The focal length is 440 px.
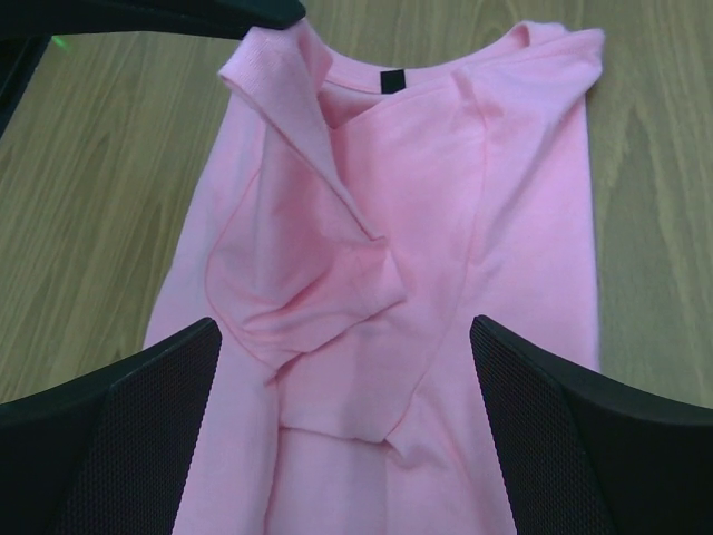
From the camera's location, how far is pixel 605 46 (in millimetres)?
260

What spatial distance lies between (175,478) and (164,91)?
0.31m

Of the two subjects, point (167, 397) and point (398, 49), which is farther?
point (398, 49)

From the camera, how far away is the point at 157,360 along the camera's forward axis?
107 mm

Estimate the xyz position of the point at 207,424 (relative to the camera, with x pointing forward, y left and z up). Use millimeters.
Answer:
(228, 78, -80)

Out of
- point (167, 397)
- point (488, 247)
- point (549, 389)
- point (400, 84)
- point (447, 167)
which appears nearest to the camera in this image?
point (549, 389)

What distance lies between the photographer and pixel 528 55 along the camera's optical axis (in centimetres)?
24.2

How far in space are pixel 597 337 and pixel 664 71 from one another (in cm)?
16.3

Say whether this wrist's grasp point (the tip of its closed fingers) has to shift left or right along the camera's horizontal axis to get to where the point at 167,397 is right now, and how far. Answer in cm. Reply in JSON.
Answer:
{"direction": "left", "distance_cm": 4.3}

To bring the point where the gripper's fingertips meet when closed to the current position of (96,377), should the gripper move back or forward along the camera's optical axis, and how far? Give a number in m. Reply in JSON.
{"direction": "back", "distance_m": 0.054}

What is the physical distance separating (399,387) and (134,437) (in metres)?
0.13

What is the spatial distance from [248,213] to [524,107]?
166 mm

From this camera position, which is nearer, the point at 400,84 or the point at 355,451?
the point at 355,451

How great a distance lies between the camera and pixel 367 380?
0.698 ft

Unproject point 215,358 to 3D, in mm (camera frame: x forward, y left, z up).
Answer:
(148, 48, -30)

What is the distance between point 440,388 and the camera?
203mm

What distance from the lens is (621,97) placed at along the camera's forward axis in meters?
0.24

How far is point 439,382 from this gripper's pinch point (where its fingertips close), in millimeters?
76

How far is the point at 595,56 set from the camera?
0.24m

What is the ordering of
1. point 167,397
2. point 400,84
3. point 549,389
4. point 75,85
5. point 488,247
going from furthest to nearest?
point 75,85 > point 400,84 > point 488,247 > point 167,397 > point 549,389

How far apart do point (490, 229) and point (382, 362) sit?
87mm

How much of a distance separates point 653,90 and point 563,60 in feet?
0.18

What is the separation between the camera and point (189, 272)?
10.05 inches

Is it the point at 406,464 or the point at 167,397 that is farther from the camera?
the point at 406,464

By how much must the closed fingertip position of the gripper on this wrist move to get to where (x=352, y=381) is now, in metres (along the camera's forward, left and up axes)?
(0.065, -0.002, -0.035)

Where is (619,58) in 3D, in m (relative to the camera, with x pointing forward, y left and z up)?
(0.254, -0.153, 0.124)

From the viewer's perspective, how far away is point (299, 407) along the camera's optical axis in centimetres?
21.8
